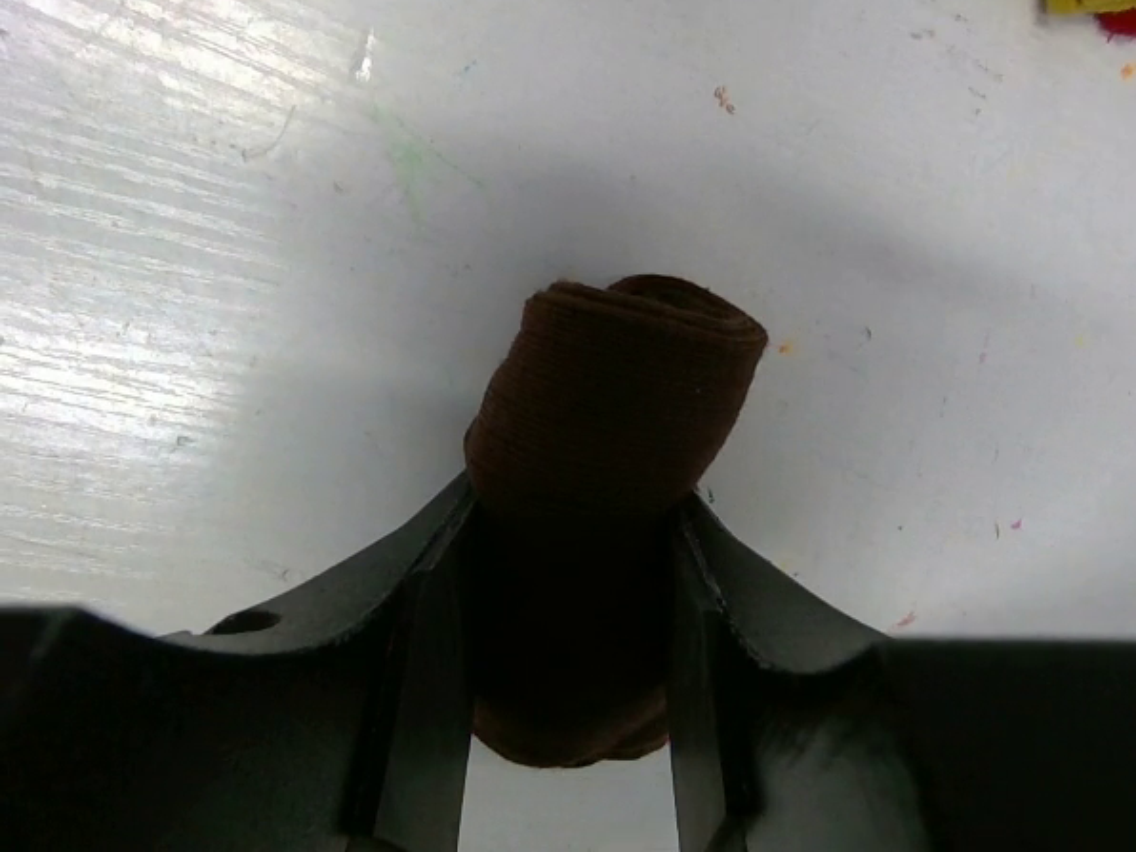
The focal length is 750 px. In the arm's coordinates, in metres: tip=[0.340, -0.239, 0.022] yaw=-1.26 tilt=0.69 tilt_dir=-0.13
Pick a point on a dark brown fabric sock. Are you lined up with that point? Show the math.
Dark brown fabric sock: pixel (616, 395)
Spot straight below the gripper: (577, 488)
Error right in the picture ≈ -0.002 m
Error up in the picture ≈ 0.027 m
Picture right, in the arm's axes = (cos(yaw), sin(yaw)) = (cos(-1.26), sin(-1.26)) = (0.306, -0.952)
Picture up, in the arm's axes = (-sin(yaw), cos(yaw)) = (0.952, 0.306)
Move = error right × picture right + error up × picture up = -0.002 × (0.306, -0.952) + 0.027 × (0.952, 0.306) = (0.025, 0.010) m
New position = tip + move = (0.340, -0.239) + (0.025, 0.010) = (0.365, -0.229) m
Length of the move = √(0.025² + 0.010²) = 0.027 m
Lined up (within 0.02 m)? 0.027 ≥ 0.02, so no
